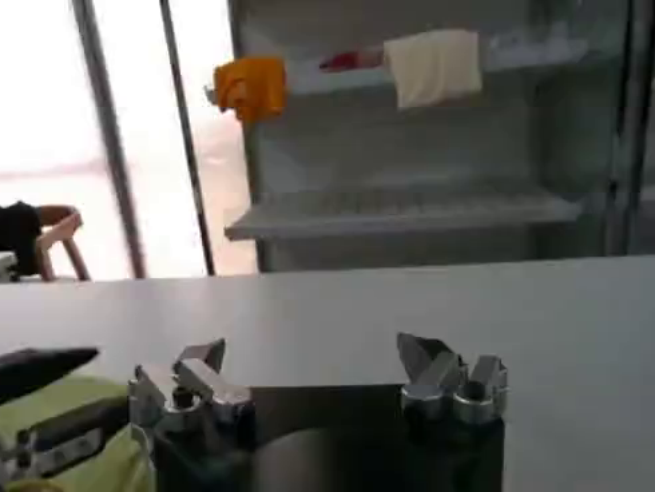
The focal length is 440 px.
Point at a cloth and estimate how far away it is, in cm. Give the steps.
Location: (433, 59)
Edges: (393, 76), (479, 56)
Size in the image = √((479 − 393)² + (76 − 56)²) = 88 px
True size ≈ 19.4 cm
Distance from the camera = focal length × true size ÷ size in the image = 440 × 19.4 ÷ 88 = 97.0 cm
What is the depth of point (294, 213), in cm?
130.1
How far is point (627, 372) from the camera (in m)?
0.34
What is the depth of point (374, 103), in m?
1.40
